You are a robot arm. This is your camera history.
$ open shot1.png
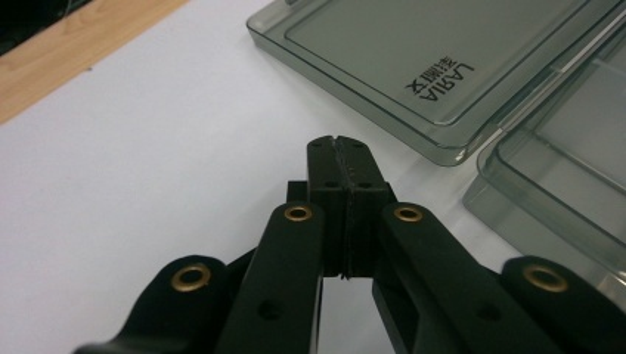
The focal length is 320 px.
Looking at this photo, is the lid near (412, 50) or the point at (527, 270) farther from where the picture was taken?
The lid near (412, 50)

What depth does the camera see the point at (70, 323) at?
0.127 m

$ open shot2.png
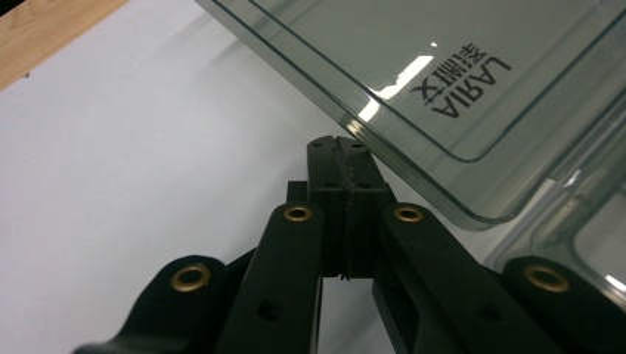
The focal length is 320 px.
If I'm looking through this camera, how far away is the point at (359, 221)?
0.084 m

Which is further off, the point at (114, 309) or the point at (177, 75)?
The point at (177, 75)

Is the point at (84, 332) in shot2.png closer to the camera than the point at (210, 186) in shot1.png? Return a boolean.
True

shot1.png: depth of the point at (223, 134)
0.158 m

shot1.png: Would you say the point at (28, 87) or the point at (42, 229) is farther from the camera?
The point at (28, 87)

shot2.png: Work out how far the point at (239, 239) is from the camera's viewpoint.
0.110 m

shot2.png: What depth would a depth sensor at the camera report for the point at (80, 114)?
0.142 m

